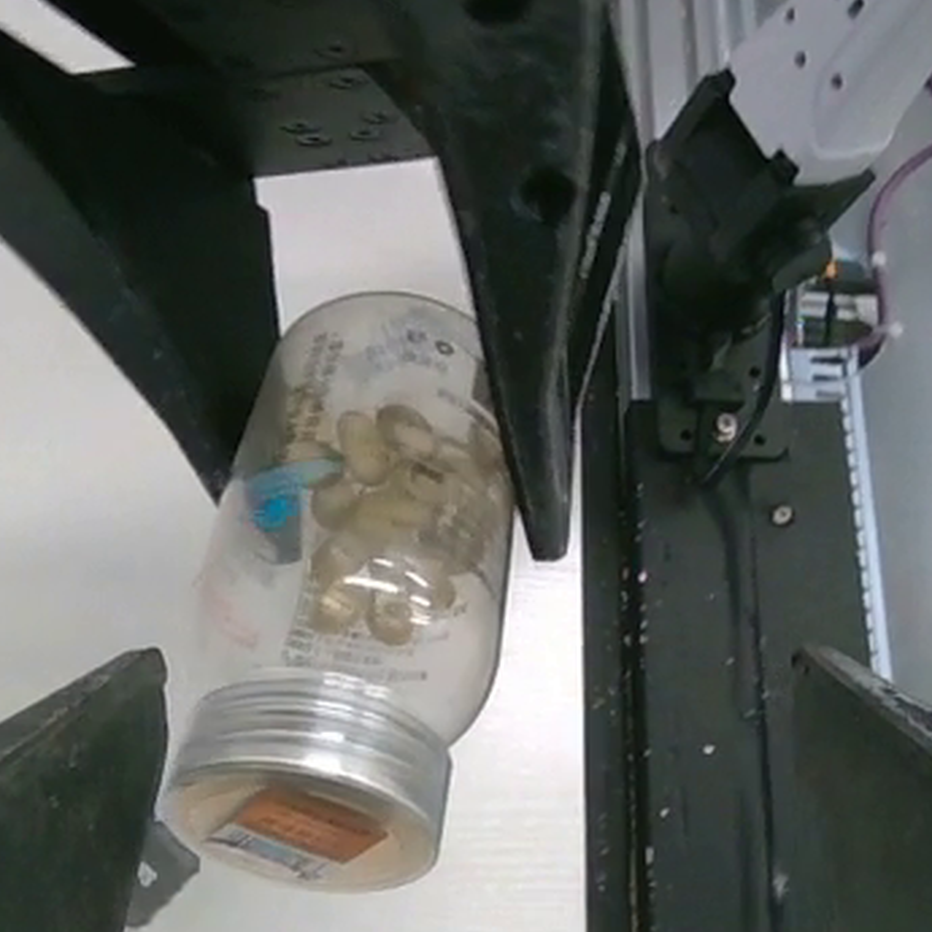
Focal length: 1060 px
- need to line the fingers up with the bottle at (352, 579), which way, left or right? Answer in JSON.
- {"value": "left"}
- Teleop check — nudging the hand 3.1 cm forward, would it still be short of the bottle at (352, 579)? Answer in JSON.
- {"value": false}
